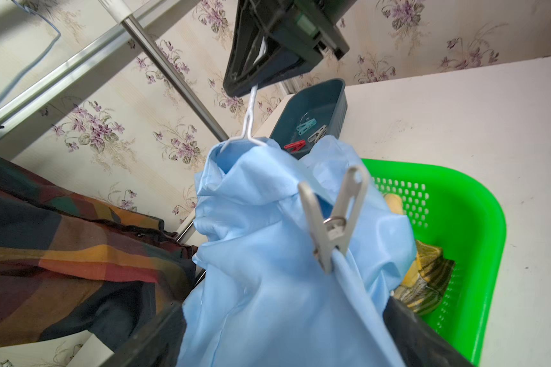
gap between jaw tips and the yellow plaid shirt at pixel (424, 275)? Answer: 0.218 meters
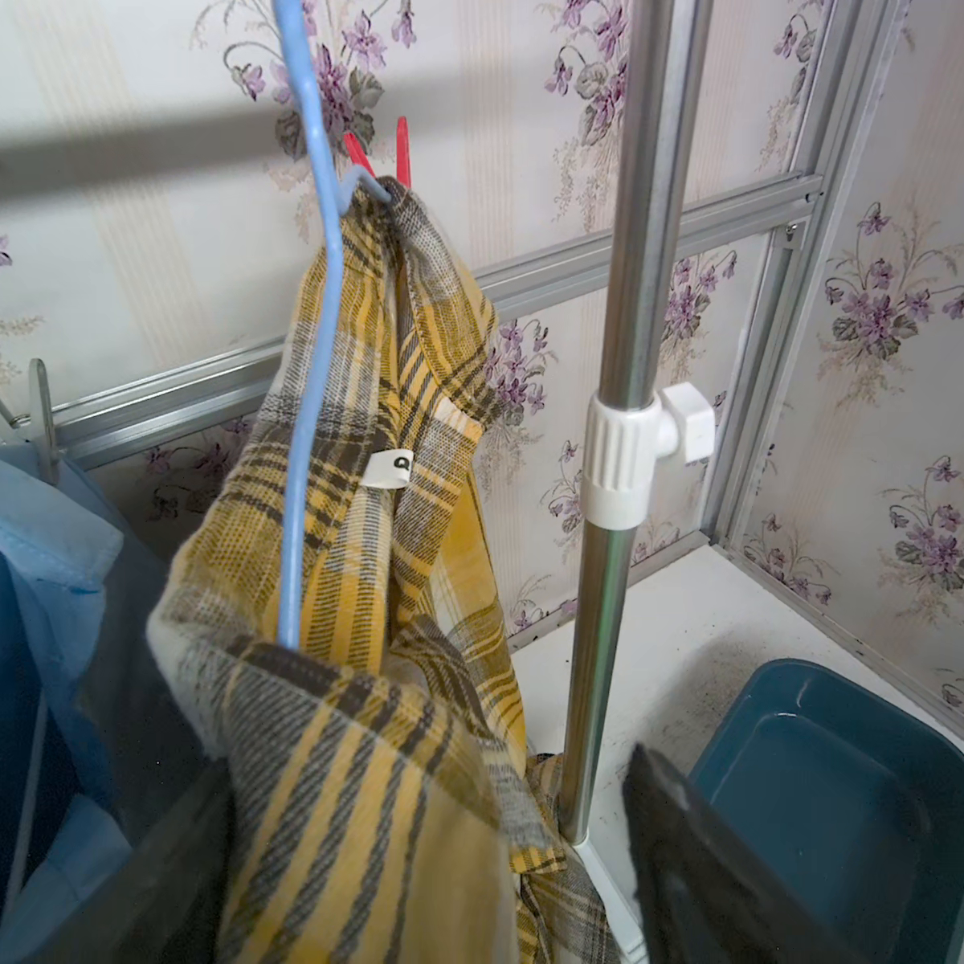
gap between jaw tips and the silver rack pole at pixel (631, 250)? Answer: 0.147 meters
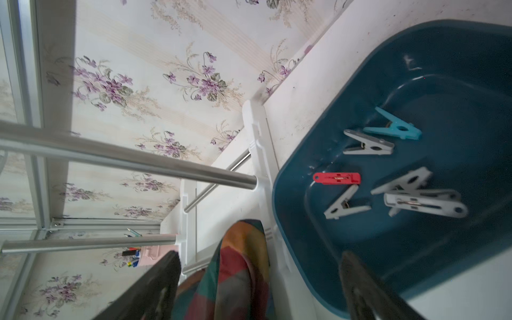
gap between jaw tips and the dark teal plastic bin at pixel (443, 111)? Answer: 0.226 meters
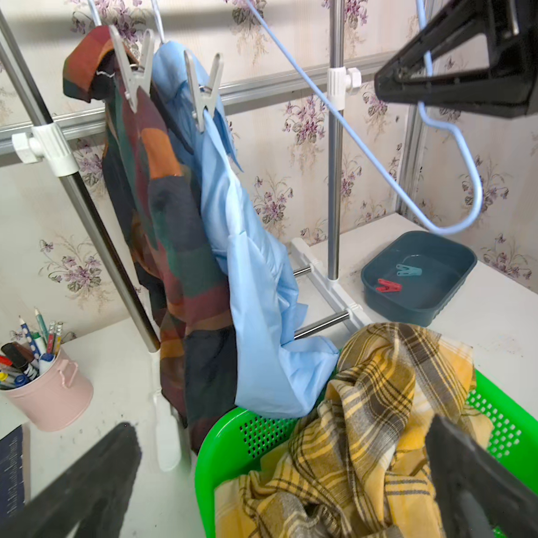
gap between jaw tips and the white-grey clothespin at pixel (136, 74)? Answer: 0.258 meters
